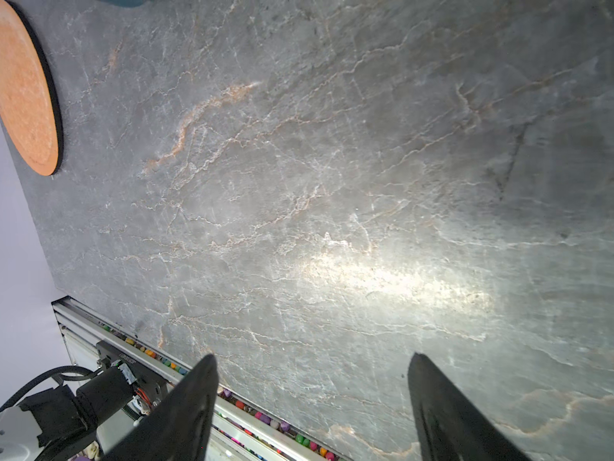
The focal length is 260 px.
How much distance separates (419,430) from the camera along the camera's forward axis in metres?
0.088

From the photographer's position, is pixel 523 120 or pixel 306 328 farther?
pixel 306 328

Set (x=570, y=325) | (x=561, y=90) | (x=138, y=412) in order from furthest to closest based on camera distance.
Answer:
(x=138, y=412) > (x=570, y=325) > (x=561, y=90)

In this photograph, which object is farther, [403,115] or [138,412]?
[138,412]

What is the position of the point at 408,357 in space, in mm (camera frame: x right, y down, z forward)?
(70, 81, 177)

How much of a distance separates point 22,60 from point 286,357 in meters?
0.484

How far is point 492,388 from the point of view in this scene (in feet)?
0.510

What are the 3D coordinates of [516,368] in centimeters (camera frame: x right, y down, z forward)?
(11.9, 7.3, 14.5)

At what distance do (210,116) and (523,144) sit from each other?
8.08 inches

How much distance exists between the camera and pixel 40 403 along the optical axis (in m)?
0.340

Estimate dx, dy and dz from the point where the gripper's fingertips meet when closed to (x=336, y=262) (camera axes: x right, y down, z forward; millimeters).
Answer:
(20, -28, 89)

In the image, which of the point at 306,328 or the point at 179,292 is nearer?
the point at 306,328

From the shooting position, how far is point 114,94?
0.266 meters

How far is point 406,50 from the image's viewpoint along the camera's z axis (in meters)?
0.131

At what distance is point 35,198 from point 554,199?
0.700 meters

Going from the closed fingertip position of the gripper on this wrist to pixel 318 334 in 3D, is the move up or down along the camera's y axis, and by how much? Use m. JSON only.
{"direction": "down", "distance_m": 0.030}

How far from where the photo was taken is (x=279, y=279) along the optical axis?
21.7cm

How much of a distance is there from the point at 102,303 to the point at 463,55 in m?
0.566

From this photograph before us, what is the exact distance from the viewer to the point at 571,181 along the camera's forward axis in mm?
113

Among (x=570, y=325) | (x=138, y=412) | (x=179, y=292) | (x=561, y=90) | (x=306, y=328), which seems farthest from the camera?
(x=138, y=412)

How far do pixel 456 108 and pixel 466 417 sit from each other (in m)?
0.123

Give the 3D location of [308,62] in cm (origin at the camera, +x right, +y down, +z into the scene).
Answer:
(0.1, -9.6, 15.7)

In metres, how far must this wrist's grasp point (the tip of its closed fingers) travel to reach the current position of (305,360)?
0.144

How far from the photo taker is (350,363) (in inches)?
8.02

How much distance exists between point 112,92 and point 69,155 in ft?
0.526

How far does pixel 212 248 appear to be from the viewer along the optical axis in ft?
0.819

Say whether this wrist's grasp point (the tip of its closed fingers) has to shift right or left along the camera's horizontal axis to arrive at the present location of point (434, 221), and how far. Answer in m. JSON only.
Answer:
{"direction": "right", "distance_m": 0.071}
